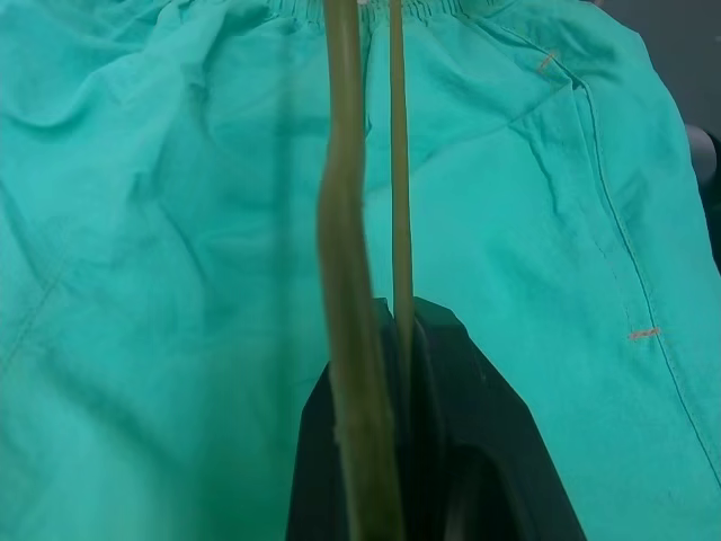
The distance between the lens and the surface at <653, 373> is 14.3 cm.
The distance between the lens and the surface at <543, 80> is 18.6 cm.
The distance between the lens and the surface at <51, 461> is 13.2 cm.
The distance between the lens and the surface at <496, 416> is 6.4 cm.
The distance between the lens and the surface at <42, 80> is 17.8 cm.
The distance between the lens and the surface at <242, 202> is 17.0 cm.
